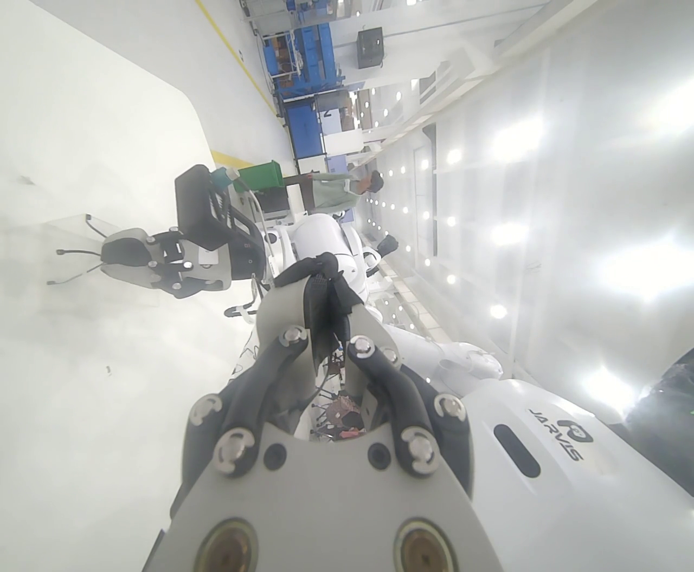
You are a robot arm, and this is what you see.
Compute the depth of point (415, 96) in camera coordinates.
=> 5.93 m.
Looking at this photo, what's the depth of point (619, 360)?
=> 3.52 m.
Between the stand at (65, 228) and point (543, 79), which is nearer the lens?
=> The stand at (65, 228).
Say how far the stand at (65, 228) is from point (619, 360).
=> 5.63 m.
Point (494, 131) and point (258, 171): which one is nearer to the camera?
=> Point (258, 171).
